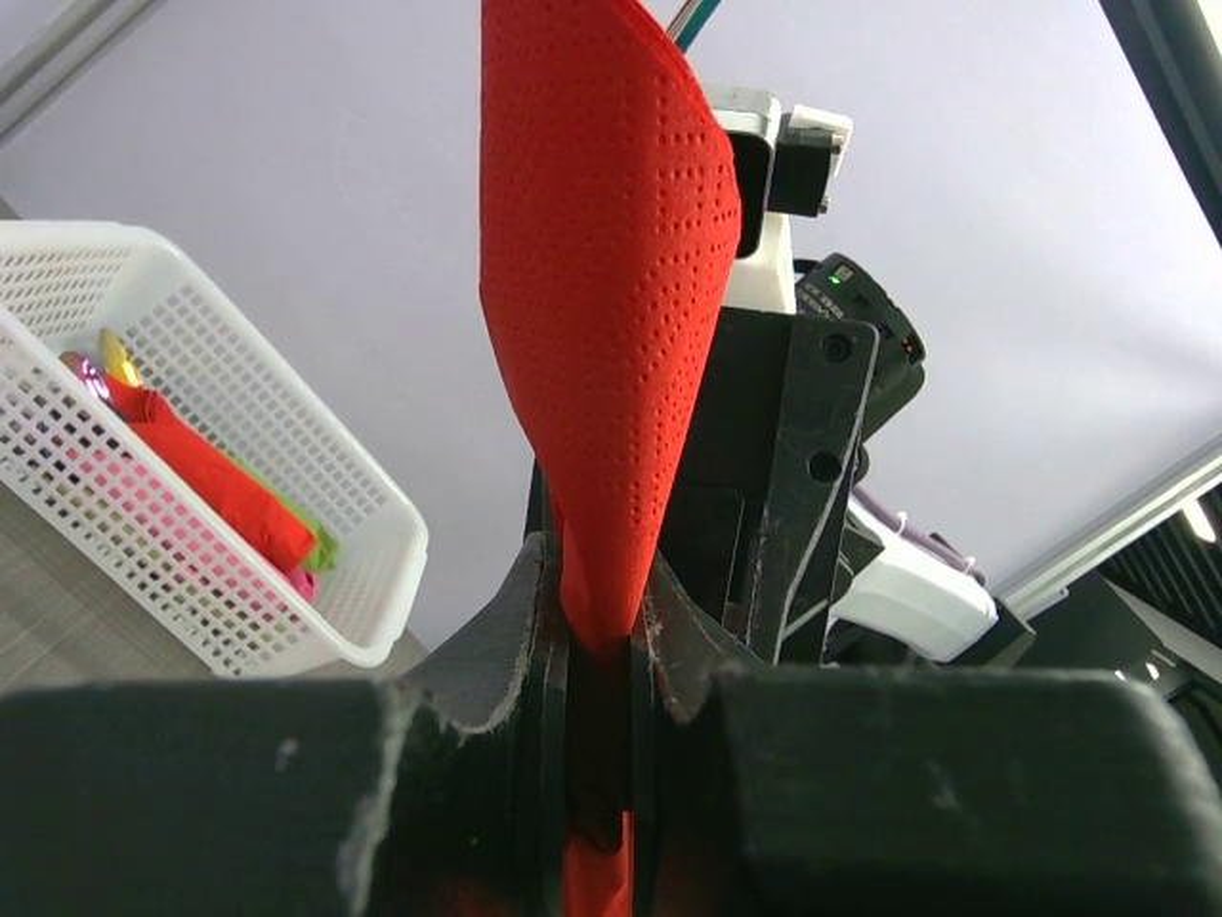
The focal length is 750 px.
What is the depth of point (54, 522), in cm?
46.2
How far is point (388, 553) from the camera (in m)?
0.66
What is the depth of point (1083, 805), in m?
0.03
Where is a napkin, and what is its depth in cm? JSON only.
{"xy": [602, 289], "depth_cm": 8.4}
